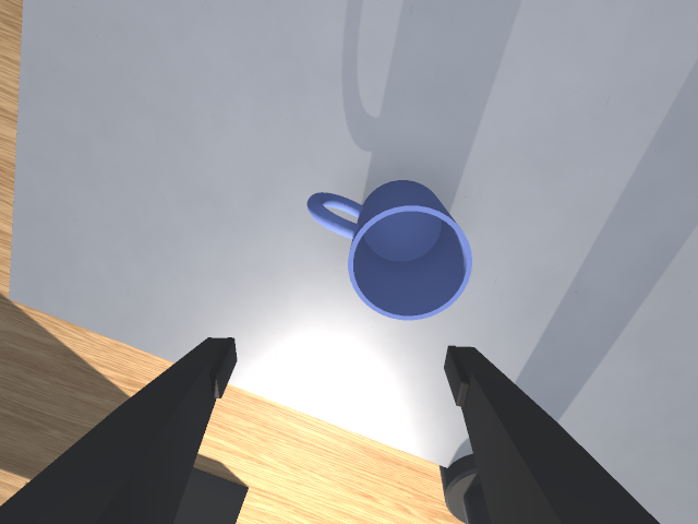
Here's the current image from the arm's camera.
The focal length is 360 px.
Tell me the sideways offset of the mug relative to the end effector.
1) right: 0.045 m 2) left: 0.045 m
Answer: 1
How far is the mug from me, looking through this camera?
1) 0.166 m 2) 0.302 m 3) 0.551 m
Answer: 2
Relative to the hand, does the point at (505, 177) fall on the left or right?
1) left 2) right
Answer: 2
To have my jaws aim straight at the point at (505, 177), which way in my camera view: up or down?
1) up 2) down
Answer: 1
